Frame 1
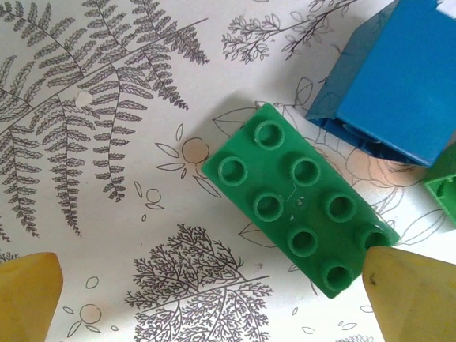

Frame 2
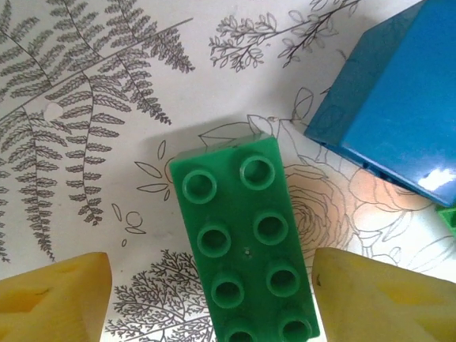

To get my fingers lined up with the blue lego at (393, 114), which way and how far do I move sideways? Right by 42mm.
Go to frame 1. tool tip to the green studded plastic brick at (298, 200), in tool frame Right by 29mm, up by 12mm, forward by 17mm.
